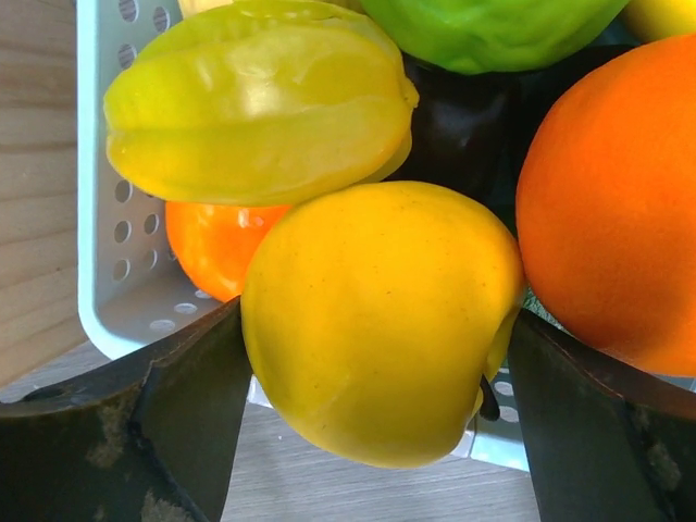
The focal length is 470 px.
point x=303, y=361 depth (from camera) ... 11 cm
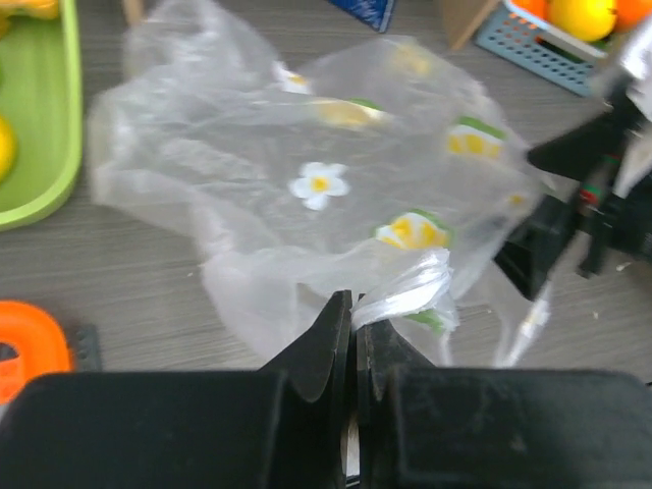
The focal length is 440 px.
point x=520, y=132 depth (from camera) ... 57 cm
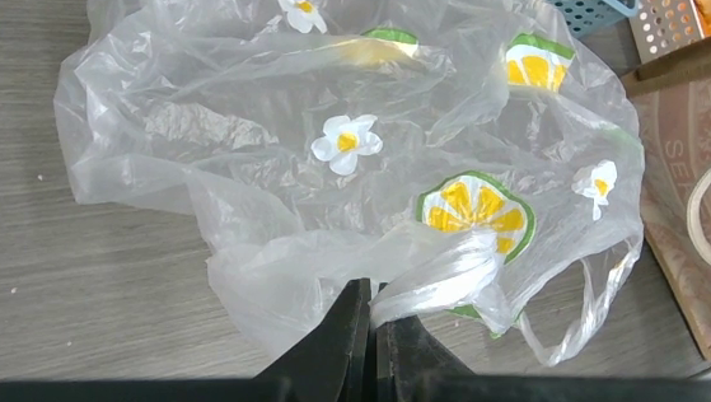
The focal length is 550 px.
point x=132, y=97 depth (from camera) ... 26 cm
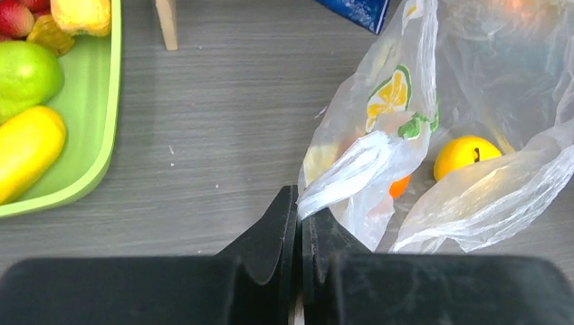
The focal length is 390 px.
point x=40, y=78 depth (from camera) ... 40 cm
